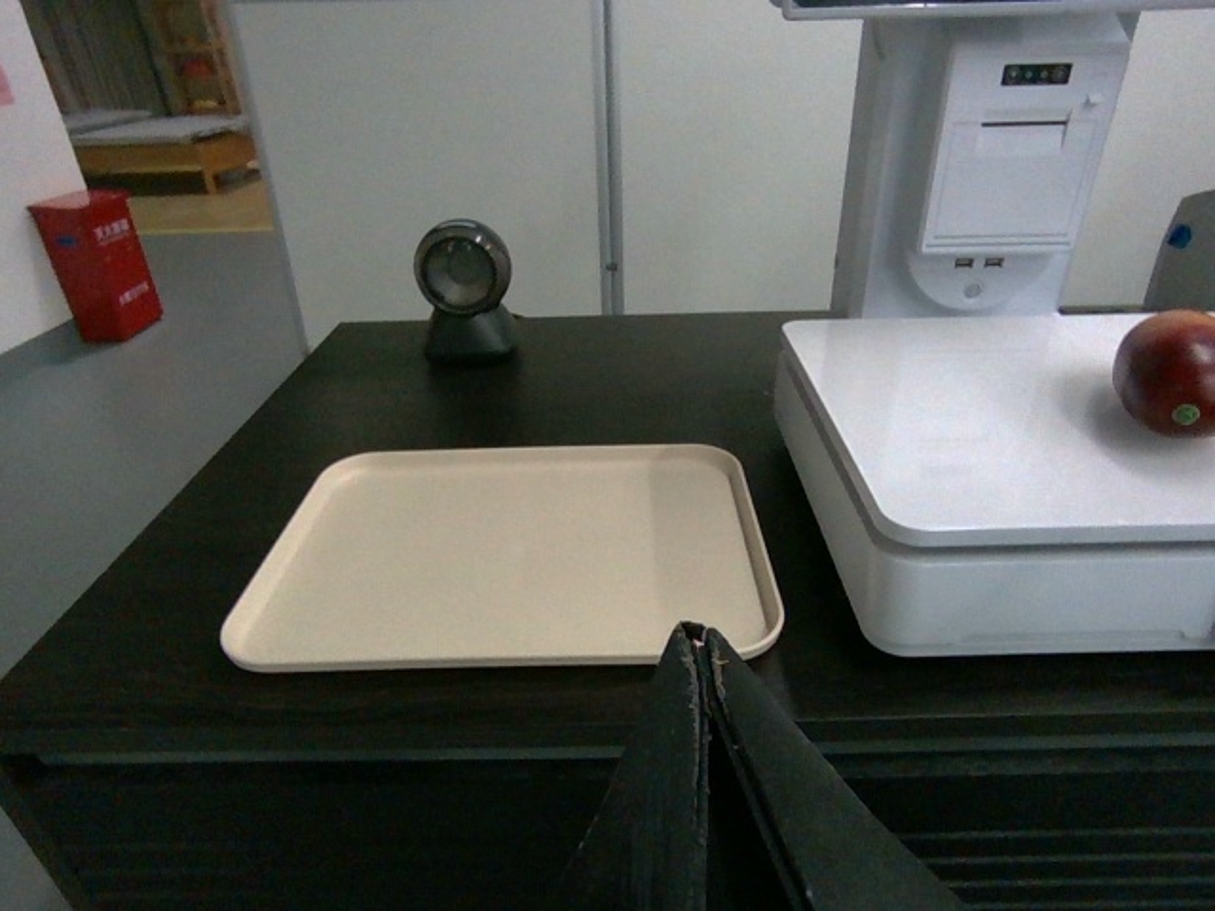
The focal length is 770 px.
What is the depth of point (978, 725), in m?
0.362
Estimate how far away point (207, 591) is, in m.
0.461
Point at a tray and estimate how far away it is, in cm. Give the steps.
Pixel: (441, 558)
Edges: (264, 563), (765, 551)
Apparent size = √((765 − 264)² + (563 − 551)²) = 501 px
Actual size ≈ 30.6 cm
Depth = focal length × actual size ÷ apparent size = 770 × 30.6 ÷ 501 = 47.0 cm
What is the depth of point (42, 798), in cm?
39.0
